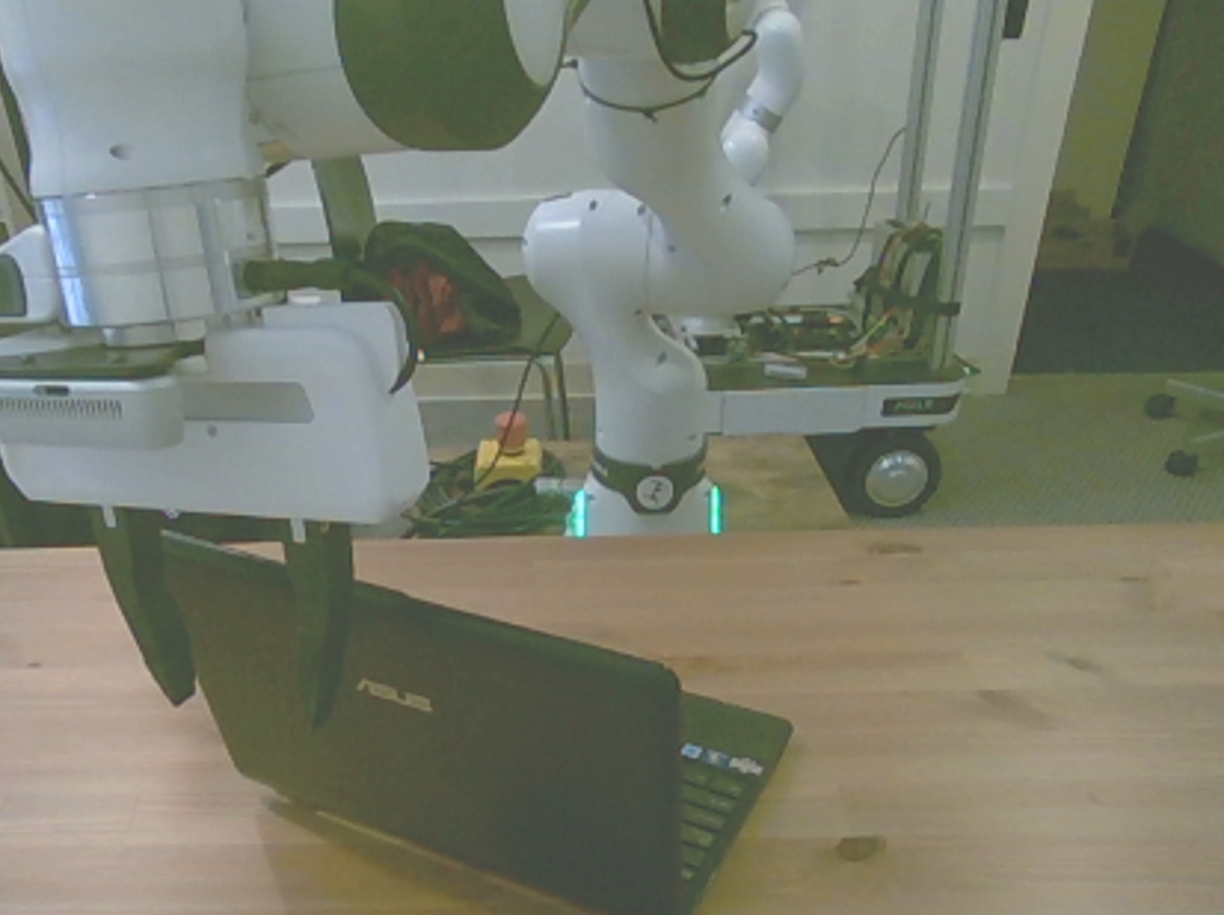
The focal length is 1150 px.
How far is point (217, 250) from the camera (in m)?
0.411
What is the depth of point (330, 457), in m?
0.424
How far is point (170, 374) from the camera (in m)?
0.445
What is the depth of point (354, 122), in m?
0.446
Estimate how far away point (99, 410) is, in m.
0.466
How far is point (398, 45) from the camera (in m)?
0.406
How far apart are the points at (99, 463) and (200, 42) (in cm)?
16.9
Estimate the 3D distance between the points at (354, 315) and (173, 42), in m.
0.105
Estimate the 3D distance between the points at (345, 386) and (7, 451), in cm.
17.9
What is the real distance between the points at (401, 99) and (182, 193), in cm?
8.9
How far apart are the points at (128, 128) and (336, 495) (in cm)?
14.2
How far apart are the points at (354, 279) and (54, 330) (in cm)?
12.8
